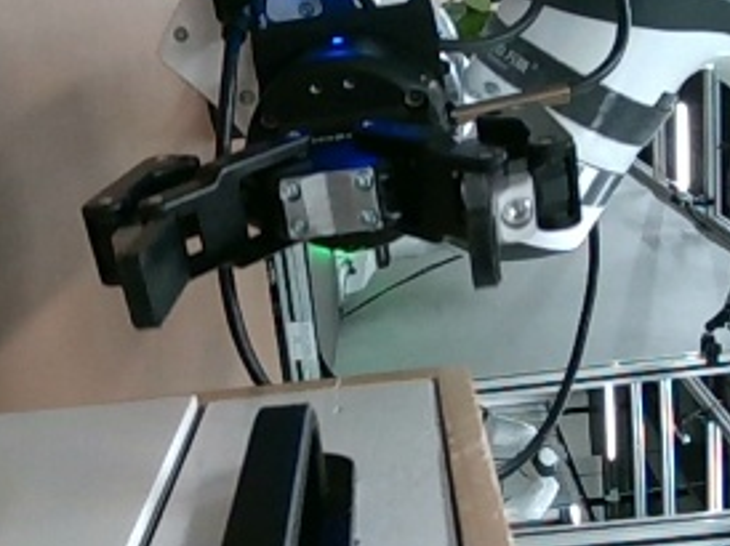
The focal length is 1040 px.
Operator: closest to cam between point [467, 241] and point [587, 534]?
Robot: point [467, 241]
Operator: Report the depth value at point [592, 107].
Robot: approximately 52.0 centimeters
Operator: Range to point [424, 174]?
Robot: approximately 37.4 centimeters
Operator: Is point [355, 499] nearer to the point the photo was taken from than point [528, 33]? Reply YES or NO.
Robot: YES
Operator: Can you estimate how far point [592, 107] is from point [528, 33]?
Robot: approximately 5.1 centimeters
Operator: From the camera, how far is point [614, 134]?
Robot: approximately 52.7 centimeters
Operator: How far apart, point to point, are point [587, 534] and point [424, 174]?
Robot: approximately 120.1 centimeters
